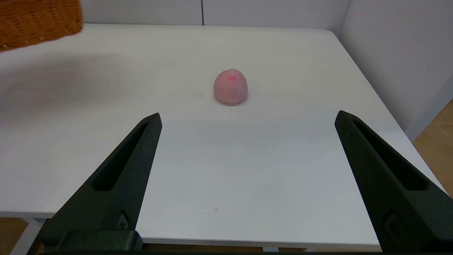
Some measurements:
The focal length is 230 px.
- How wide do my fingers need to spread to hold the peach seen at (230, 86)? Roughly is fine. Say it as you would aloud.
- Fifty-eight millimetres.
